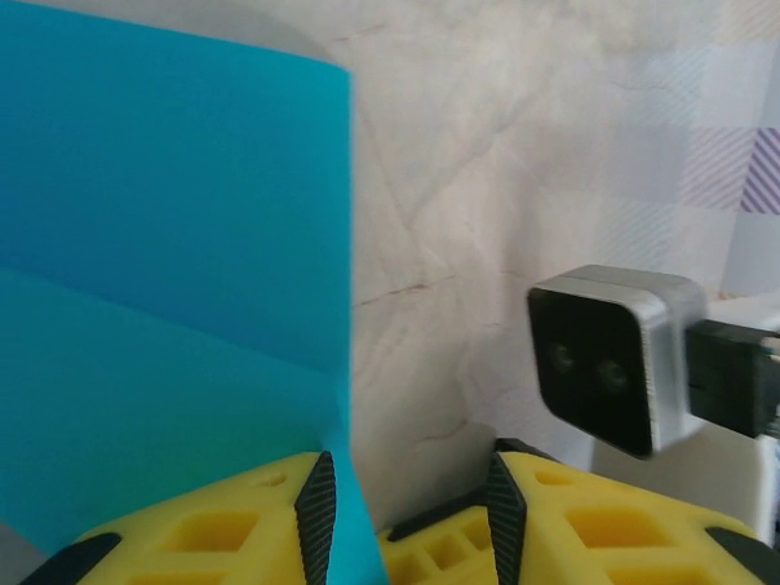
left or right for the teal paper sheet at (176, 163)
left

